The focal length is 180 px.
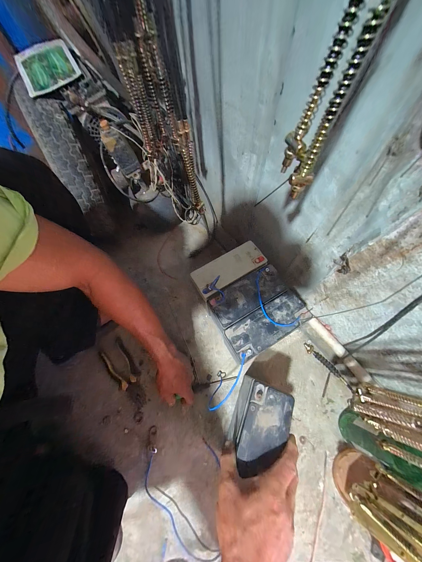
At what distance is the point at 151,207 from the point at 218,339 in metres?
0.46

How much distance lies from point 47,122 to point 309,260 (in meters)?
0.65

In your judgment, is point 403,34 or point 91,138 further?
point 91,138

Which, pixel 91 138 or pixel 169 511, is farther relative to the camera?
pixel 91 138

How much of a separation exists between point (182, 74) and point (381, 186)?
0.43 meters

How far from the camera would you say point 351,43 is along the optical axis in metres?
0.11

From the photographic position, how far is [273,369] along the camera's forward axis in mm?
474

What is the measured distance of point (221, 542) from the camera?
0.21m

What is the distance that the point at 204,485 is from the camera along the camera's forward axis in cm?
38.7

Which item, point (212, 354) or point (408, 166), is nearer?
point (408, 166)

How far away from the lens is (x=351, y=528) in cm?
35.0

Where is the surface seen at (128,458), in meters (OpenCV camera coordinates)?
(-0.192, 0.413, 0.416)

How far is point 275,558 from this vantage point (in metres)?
0.20

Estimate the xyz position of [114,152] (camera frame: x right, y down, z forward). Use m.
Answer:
(-0.239, -0.320, 0.444)

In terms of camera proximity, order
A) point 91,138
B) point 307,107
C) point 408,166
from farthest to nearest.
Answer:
point 91,138 > point 408,166 > point 307,107

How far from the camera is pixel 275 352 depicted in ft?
1.61

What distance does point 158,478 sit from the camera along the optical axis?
0.40m

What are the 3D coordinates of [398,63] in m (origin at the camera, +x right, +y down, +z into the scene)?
(0.166, -0.193, 0.159)

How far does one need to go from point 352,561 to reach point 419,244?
578 mm

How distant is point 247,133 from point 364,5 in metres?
0.27

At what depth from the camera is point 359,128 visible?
0.21m

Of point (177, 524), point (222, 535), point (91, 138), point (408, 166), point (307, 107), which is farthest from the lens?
point (91, 138)

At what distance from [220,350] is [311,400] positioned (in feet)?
0.82
